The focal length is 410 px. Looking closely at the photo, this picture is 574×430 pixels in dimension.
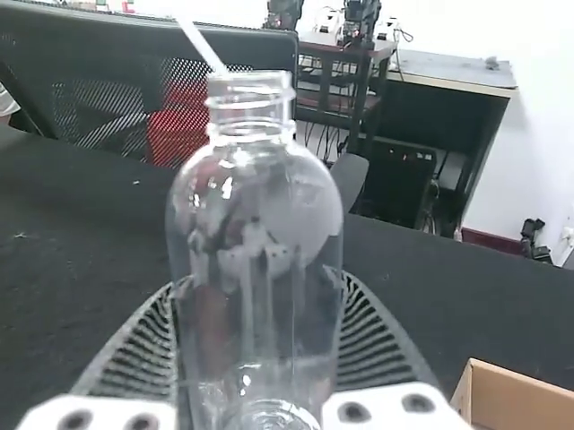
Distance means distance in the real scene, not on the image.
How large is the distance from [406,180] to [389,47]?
505mm

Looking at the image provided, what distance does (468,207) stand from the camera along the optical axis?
1690 mm

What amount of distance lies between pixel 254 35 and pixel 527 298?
400 millimetres

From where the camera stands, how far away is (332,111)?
1342 millimetres

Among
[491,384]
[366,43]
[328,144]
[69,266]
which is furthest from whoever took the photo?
[328,144]

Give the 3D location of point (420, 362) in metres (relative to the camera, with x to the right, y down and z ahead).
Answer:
(0.037, 0.041, 0.109)

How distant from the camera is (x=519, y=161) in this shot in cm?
150.7

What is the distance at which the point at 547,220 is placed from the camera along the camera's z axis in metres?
1.494

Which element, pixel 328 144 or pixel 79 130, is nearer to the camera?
pixel 79 130

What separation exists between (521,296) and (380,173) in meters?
1.261

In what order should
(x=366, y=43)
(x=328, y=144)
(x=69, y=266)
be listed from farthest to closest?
(x=328, y=144) → (x=366, y=43) → (x=69, y=266)

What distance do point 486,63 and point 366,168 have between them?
104.2cm

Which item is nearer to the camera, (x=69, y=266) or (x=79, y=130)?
(x=69, y=266)

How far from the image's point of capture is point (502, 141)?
1.518m

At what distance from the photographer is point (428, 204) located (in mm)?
1663

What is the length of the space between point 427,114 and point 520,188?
445mm

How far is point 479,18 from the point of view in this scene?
1446 millimetres

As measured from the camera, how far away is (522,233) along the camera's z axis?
5.144ft

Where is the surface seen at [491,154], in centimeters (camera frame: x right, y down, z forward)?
(79.2, -21.1, 155.5)

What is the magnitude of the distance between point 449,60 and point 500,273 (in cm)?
140.7

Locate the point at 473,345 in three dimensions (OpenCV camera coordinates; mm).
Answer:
(149, 106, 320)

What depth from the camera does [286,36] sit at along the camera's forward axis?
1.577 ft

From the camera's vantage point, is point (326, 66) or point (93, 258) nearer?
point (93, 258)
